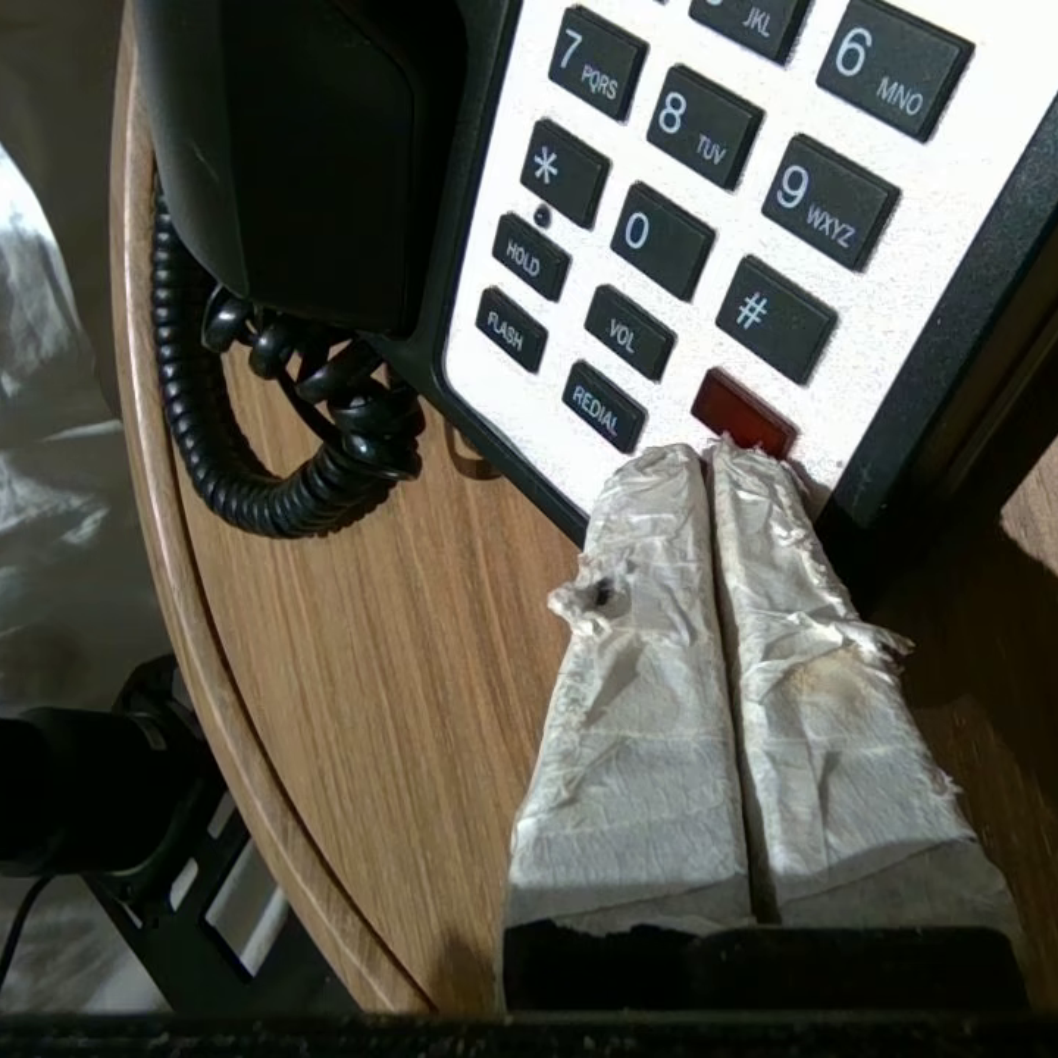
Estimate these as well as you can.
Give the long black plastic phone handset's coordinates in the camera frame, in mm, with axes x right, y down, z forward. (-46, -66, 134)
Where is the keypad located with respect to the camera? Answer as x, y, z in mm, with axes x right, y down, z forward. (5, -41, 124)
